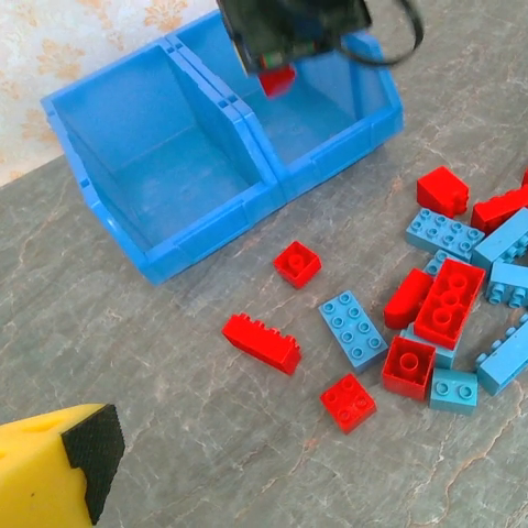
Prompt: Operator question: is the blue bin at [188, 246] to the gripper's left in this view?
Response: yep

Prompt: Relative to the gripper, how far over to the left or right is the loose legos? In centimeters, please. Number only. Use signs: + is right.
Response: 9.2

Prompt: Determine the axial distance between the fingertips and the blue bin. In centimeters, please. Number only.
Response: 30.0

Prompt: How far is the loose legos beyond where the jaws currently end, along the gripper axis? In centimeters, please. Number only.
Response: 21.3

